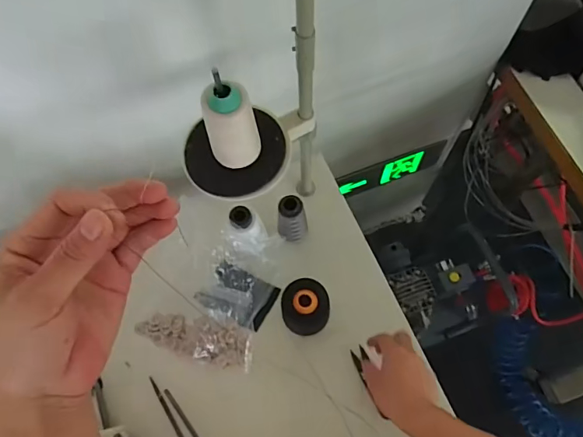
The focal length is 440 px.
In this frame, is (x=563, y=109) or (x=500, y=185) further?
(x=500, y=185)

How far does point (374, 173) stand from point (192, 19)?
68.0 cm

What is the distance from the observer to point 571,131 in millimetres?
761

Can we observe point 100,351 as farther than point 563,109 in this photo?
No

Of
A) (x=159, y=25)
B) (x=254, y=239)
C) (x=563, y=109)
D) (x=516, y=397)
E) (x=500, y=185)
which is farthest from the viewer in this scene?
(x=516, y=397)

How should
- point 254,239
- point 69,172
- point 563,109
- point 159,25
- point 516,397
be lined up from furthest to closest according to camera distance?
point 516,397
point 563,109
point 69,172
point 254,239
point 159,25

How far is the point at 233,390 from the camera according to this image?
23.73 inches

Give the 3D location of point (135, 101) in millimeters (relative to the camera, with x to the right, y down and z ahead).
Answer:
(-232, -175, 657)

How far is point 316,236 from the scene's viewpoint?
2.224 feet

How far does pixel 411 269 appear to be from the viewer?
914 millimetres

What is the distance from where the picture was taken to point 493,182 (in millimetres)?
1061

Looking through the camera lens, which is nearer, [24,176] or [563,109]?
[24,176]

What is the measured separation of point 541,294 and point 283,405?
2.582 feet

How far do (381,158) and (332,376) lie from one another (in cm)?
56.2

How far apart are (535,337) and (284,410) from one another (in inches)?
34.23

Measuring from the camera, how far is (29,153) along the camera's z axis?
1.986 ft

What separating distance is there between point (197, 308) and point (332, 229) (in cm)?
23.4

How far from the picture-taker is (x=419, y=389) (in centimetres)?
47.8

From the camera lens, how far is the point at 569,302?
103.3 cm

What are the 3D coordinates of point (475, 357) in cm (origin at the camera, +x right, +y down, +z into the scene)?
(54.7, 41.4, 131.0)

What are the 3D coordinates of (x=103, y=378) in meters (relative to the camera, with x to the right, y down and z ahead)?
(-0.265, 0.226, 0.621)

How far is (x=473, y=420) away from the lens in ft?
4.24

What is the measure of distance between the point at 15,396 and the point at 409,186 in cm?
129.8
